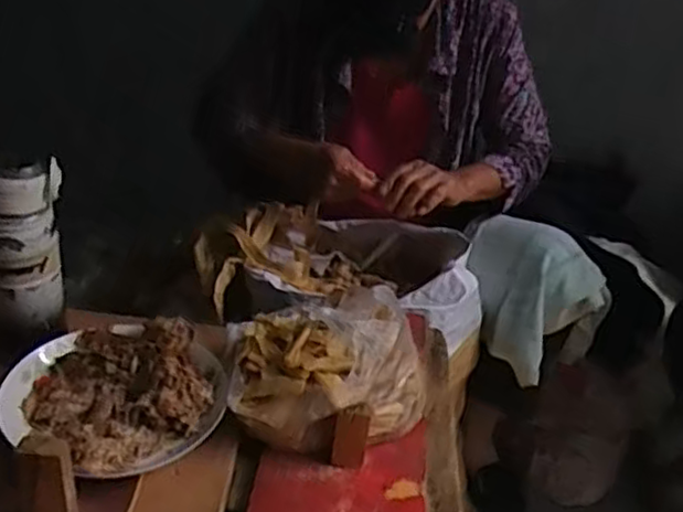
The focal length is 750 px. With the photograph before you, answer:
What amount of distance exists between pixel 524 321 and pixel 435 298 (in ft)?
0.499

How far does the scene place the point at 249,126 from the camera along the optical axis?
43.23 inches

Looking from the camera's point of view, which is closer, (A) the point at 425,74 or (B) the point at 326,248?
(A) the point at 425,74

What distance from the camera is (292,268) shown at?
106.3 cm

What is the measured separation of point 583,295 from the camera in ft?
3.622

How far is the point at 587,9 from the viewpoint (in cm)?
144.2

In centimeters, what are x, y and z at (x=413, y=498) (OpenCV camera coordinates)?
(7.0, 23.7, 73.5)

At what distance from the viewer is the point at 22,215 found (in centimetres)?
72.8

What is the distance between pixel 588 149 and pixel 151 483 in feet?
4.015

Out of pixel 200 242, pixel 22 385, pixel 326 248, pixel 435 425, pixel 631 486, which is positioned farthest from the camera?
pixel 631 486

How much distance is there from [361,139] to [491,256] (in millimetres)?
270

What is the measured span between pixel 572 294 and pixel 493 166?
0.226m

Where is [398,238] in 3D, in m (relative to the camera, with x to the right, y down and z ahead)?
(0.091, -0.027, 1.193)

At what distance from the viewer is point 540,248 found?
3.602 ft

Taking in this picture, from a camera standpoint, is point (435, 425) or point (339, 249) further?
point (339, 249)

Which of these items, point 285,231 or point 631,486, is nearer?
point 285,231

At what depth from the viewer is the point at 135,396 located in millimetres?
737

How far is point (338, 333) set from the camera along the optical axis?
76.3 cm

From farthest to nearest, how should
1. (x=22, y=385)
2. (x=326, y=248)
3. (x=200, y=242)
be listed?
(x=326, y=248) → (x=200, y=242) → (x=22, y=385)

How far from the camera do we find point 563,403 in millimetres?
1365

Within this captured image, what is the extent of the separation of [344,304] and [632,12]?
0.945 meters

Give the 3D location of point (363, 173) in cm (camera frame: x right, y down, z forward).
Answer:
(3.1, -11.5, 104.5)

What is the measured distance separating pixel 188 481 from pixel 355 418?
17.2cm
